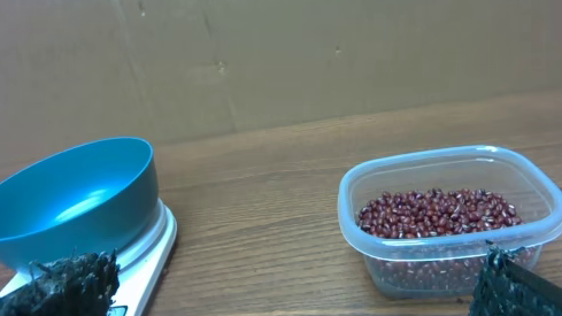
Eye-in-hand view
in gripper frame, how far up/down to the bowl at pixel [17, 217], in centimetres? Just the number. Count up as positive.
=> -16.0
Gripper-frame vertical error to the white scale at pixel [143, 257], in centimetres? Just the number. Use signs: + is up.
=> -18.0
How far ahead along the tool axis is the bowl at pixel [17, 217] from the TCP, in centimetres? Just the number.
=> 23.3
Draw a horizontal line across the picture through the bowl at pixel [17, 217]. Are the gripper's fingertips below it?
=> yes
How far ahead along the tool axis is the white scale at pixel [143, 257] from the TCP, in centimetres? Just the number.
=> 19.9
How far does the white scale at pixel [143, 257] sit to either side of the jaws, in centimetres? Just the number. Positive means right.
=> -14.9
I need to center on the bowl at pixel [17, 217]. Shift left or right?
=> left
